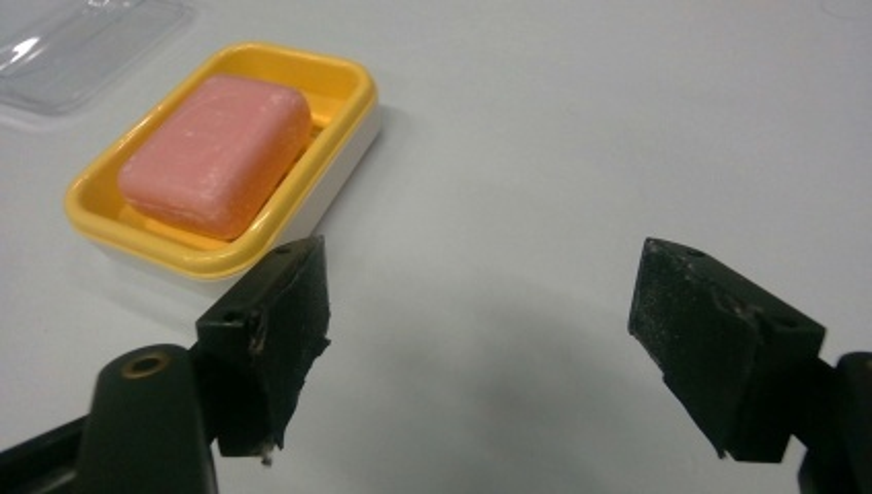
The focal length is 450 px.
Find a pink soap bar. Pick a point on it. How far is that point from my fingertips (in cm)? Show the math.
Where the fingertips would meet: pixel (470, 272), depth ≈ 11.2 cm
Pink soap bar: pixel (204, 171), depth ≈ 17.7 cm
Forward = object depth - fingertip depth = 17.7 - 11.2 = 6.5 cm
Right of the fingertips ≈ -10.0 cm
Down from the fingertips ≈ -3.6 cm
Distance = √(forward² + right² + down²) = √(6.5² + (-10.0)² + (-3.6)²) = 12.5 cm
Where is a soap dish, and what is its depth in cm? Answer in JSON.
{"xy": [332, 79], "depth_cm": 22.8}
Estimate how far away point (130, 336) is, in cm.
18.4
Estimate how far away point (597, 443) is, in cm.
15.5
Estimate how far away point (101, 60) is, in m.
0.29
